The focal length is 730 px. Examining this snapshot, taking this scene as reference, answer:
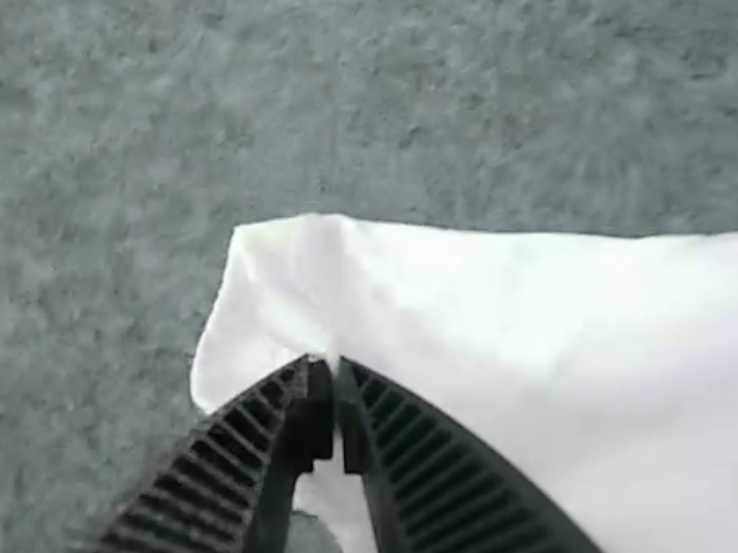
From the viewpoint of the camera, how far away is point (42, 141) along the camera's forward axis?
7.53 inches

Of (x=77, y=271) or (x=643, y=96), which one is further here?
(x=77, y=271)

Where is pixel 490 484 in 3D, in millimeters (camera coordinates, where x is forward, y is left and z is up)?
(100, -17, -28)

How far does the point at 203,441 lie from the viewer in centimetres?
10.8

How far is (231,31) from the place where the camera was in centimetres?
17.4

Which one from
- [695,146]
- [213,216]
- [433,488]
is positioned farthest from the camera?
[213,216]

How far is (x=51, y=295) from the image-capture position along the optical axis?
0.183 m

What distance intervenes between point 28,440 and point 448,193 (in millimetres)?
117

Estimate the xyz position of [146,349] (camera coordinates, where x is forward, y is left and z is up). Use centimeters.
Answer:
(17.0, 5.1, -1.7)

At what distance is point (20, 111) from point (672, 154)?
6.32 inches

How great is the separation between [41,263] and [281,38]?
82 mm

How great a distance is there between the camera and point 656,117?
0.135 meters

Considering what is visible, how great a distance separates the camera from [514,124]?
5.72 inches

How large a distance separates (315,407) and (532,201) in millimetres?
57

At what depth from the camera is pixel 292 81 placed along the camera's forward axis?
0.544 ft

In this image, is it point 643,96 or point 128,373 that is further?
point 128,373

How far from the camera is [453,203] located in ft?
0.483

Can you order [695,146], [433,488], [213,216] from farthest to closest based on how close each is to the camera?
[213,216], [695,146], [433,488]

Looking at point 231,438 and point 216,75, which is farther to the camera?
point 216,75

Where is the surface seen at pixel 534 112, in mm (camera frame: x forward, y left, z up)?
(144, -33, 32)

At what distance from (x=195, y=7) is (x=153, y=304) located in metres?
0.072

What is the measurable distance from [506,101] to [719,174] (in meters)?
0.042

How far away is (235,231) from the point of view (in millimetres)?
161
